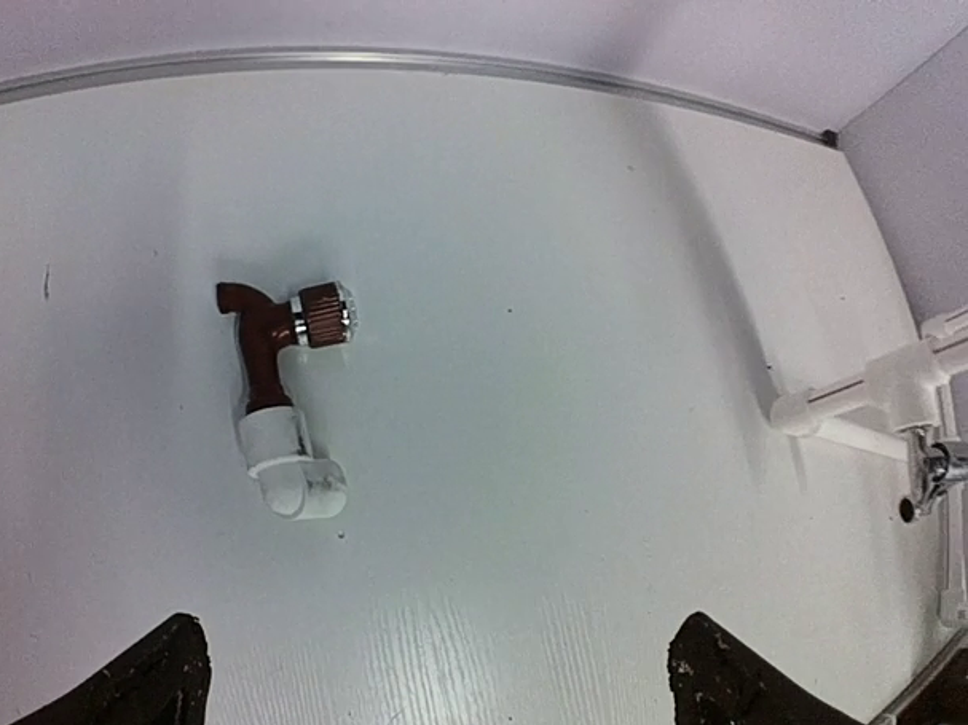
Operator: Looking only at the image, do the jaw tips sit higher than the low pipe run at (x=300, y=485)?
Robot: no
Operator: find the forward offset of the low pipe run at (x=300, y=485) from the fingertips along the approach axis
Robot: about 15.6 centimetres
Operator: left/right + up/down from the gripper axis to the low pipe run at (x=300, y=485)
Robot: 7.5 centimetres to the left / 8.1 centimetres down
